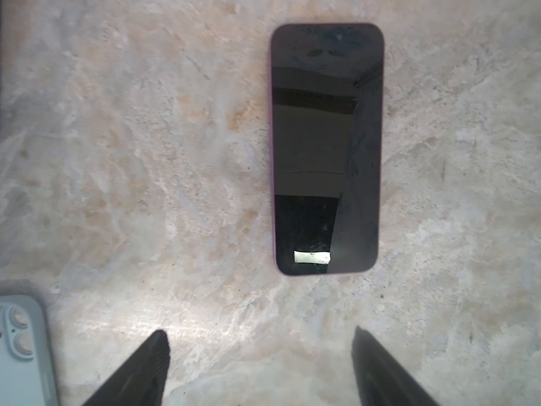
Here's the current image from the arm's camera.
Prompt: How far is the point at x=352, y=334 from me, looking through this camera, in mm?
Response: 185 mm

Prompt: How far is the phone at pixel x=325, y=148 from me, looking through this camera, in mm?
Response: 162 mm

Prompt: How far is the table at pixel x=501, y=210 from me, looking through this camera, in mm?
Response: 187 mm

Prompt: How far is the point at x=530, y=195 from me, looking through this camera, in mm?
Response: 187 mm

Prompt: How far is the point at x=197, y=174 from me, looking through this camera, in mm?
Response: 162 mm

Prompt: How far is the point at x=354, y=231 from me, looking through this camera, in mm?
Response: 169 mm

